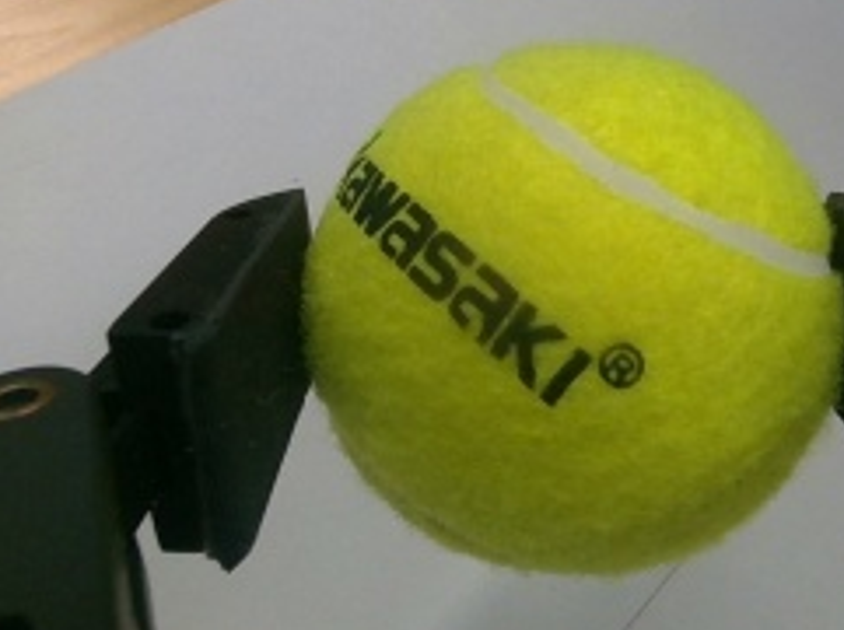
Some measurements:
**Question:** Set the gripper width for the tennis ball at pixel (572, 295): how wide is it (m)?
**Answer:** Around 0.067m.

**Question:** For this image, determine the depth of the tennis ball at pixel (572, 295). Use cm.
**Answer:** Around 8.2cm.

